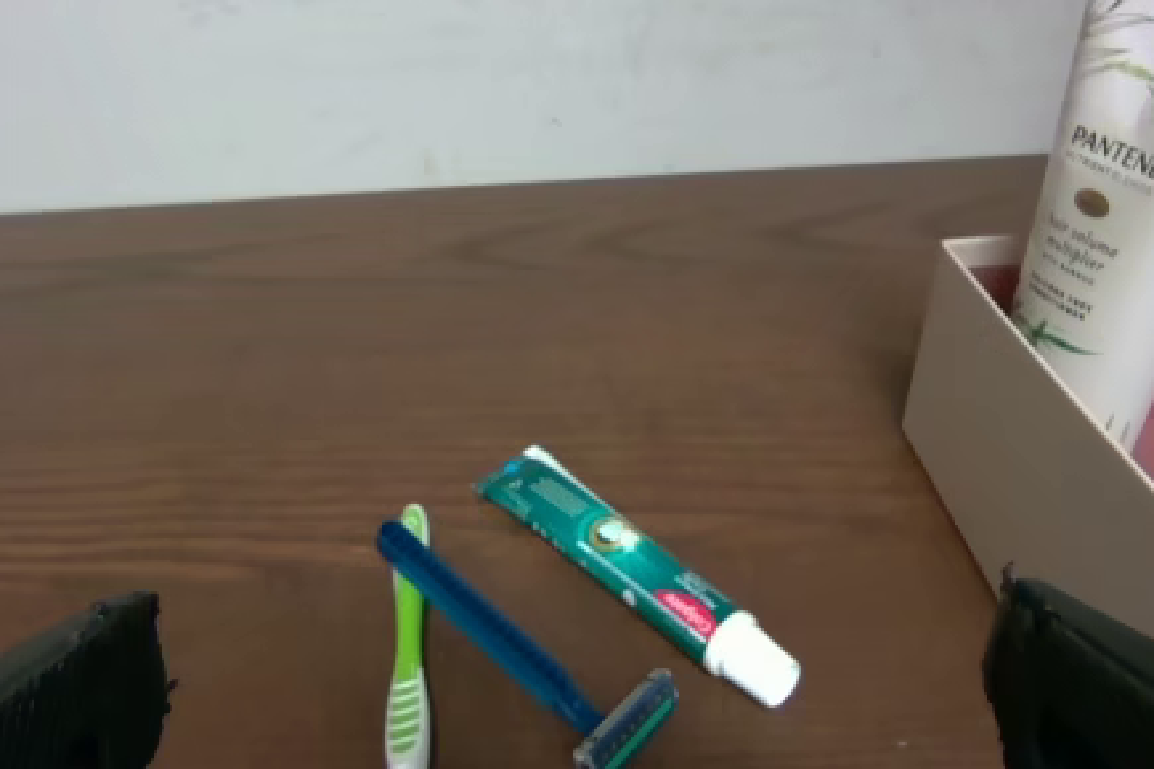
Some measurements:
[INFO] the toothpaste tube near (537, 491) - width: 21 mm
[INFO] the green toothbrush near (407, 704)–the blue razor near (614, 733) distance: 61 mm
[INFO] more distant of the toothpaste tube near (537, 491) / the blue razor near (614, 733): the toothpaste tube
